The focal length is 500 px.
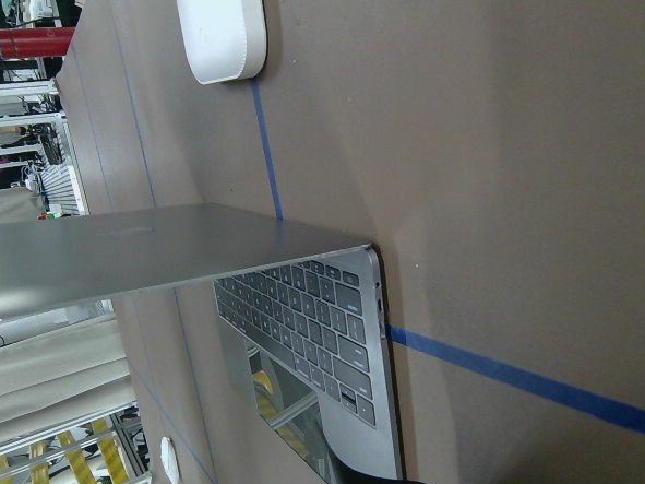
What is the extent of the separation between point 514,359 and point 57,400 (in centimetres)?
196.5

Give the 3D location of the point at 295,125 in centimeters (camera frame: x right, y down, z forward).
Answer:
(-1.8, -7.7, 33.0)

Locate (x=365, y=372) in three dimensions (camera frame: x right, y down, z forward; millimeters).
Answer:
(26, 80, 311)

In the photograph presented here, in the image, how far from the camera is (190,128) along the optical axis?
20.08 inches

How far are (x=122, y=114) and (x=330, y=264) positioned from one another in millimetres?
577

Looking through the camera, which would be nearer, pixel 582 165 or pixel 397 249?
pixel 582 165

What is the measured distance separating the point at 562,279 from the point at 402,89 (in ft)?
0.367

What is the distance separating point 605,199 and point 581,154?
17 mm

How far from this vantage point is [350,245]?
27.7cm

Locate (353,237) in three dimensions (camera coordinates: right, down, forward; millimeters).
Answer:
(18, -3, 299)

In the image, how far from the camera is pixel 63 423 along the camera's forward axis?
183.3 cm

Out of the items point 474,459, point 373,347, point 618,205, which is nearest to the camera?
point 618,205

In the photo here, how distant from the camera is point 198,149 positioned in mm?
505

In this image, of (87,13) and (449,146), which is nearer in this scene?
(449,146)

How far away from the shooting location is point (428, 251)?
9.85 inches

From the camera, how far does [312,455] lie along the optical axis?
42.0 cm

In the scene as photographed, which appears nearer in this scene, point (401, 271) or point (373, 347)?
point (401, 271)

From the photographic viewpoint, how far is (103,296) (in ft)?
0.670

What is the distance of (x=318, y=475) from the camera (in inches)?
16.88

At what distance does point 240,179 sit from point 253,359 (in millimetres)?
178

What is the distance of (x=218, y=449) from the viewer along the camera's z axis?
0.723 meters

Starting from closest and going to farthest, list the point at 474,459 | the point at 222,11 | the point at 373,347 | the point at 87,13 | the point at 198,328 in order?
the point at 474,459 < the point at 373,347 < the point at 222,11 < the point at 198,328 < the point at 87,13

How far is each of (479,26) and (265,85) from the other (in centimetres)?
18.9
